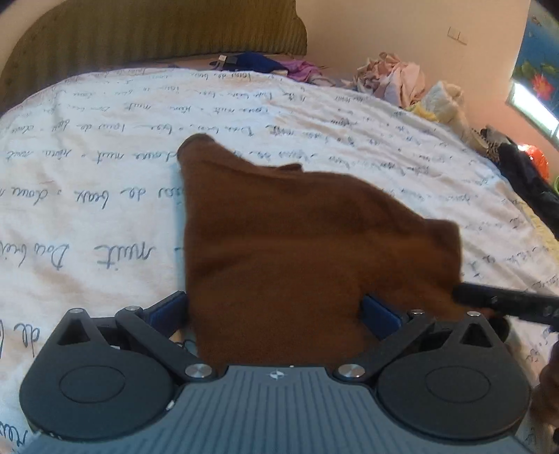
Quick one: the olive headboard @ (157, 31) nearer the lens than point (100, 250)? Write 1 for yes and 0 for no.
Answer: 0
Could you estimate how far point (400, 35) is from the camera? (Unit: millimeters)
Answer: 1399 millimeters
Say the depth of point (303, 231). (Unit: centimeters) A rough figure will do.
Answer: 18 centimeters
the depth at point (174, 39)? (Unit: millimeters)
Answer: 805 millimeters
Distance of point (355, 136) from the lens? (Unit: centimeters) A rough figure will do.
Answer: 39 centimeters
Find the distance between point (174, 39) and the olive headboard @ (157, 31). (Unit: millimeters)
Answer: 104 millimeters
